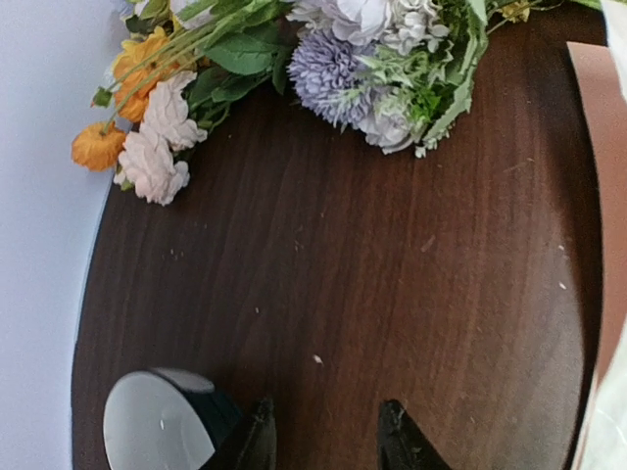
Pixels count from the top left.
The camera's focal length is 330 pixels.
(1) Which is nearest the camera out of pixel (x=531, y=221) and pixel (x=294, y=176)?
Solution: pixel (x=531, y=221)
(2) What depth would a depth sensor at the camera report for pixel (x=436, y=399)? [mm] Just the number.
Solution: 163
(3) how far is it pixel (x=436, y=399) to pixel (x=528, y=212)
[mm] Just the number.
Solution: 119
(4) Which is farther out, pixel (x=279, y=341) or pixel (x=528, y=212)?
Solution: pixel (x=279, y=341)
(5) does the camera sit more than 90 mm from pixel (x=364, y=230)
Solution: Yes.
(6) How far from the camera would you say pixel (x=410, y=145) is? [mm] Just the number.
Solution: 204
(7) how far pixel (x=294, y=176) from pixel (x=410, y=145)
[mm] Just the number.
Solution: 84
(8) Work out how far pixel (x=279, y=341) is from pixel (x=364, y=230). [mm] Just the number.
Solution: 89
